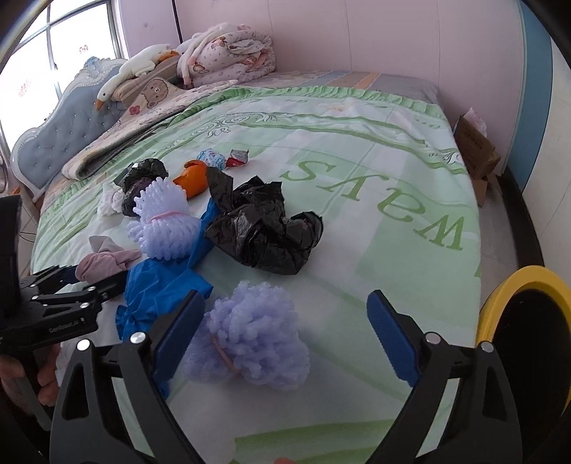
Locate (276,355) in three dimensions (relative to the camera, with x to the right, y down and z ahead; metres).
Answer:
(-0.005, 0.059, 0.093)

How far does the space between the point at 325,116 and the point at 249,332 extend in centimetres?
44.5

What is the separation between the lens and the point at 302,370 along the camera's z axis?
0.097 meters

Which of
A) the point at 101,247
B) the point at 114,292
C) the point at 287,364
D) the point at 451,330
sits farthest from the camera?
the point at 101,247

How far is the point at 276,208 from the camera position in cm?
14.4

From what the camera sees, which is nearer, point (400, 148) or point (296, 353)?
point (296, 353)

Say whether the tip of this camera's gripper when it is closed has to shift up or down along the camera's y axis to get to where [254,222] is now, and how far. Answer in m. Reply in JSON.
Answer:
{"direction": "up", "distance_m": 0.042}

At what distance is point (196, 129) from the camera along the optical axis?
0.500m

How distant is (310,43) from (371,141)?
145.9 centimetres

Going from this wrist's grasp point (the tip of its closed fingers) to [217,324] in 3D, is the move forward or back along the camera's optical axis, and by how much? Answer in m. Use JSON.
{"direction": "back", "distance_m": 0.030}

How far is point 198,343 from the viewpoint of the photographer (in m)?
0.100

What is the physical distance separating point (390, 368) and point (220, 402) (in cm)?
10.8

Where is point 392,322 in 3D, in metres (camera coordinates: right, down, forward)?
(0.045, 0.039, 0.081)

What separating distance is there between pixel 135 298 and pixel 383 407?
18.0 cm

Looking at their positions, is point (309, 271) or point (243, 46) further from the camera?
point (243, 46)

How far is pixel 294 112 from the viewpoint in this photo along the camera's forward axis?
46.2 cm

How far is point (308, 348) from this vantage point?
0.122m

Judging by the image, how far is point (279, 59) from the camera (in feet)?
4.364

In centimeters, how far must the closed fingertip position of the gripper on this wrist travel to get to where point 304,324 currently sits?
2.6

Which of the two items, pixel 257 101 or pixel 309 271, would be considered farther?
pixel 257 101

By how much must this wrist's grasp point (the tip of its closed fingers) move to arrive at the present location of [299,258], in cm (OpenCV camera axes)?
(0.7, -1.9, 1.7)

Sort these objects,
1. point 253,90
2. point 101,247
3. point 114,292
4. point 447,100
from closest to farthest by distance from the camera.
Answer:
point 114,292, point 101,247, point 253,90, point 447,100

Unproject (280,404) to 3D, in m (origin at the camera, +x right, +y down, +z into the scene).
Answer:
(-0.004, 0.100, 0.099)

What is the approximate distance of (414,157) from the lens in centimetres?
27.2

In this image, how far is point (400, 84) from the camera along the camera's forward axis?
0.762 m

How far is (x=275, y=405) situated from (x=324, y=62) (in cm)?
173.3

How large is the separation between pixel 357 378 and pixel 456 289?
0.111 metres
